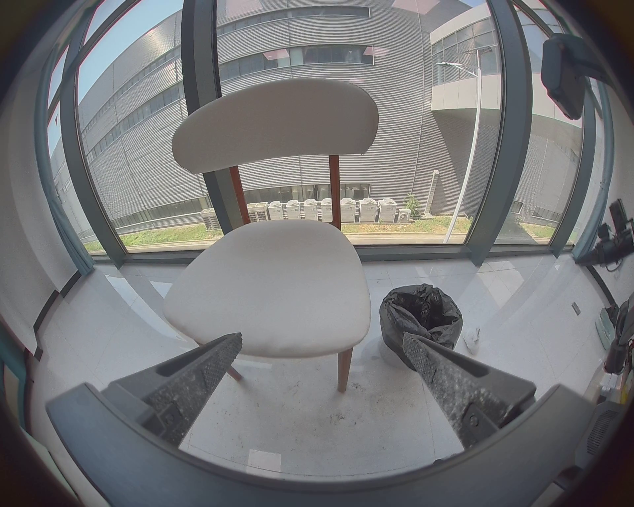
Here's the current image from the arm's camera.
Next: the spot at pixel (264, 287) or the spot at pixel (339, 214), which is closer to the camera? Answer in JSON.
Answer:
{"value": "spot at pixel (264, 287)"}
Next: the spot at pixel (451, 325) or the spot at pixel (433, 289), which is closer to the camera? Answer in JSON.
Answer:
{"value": "spot at pixel (451, 325)"}
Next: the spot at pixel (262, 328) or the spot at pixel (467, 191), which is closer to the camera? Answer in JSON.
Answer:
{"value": "spot at pixel (262, 328)"}
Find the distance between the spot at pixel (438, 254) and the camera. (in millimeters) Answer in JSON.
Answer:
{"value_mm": 927}
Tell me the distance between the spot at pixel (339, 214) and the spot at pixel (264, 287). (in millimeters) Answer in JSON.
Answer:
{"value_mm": 321}
